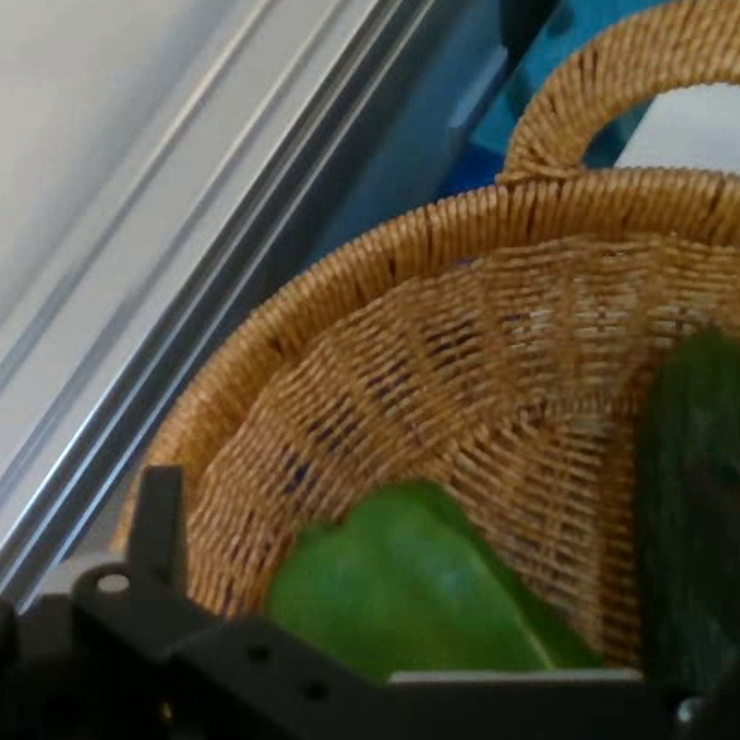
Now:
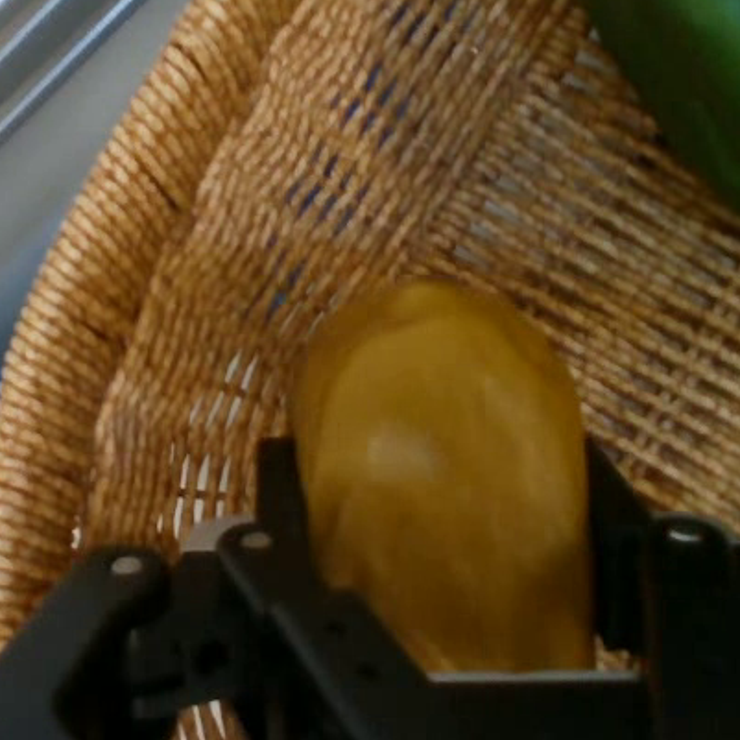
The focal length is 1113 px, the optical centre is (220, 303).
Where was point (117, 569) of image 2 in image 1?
on the gripper
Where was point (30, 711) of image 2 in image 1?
on the gripper
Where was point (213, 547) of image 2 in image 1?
on the gripper
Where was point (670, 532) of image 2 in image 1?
on the gripper
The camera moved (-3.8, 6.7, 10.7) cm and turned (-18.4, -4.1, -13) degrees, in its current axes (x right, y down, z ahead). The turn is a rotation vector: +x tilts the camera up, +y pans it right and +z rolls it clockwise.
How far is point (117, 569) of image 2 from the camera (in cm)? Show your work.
Match in image 1: it moves with the camera, so can't triangulate
Depth by eye ≈ 13.2 cm
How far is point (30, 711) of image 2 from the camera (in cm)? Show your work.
Match in image 1: it moves with the camera, so can't triangulate
Depth by eye ≈ 10.5 cm
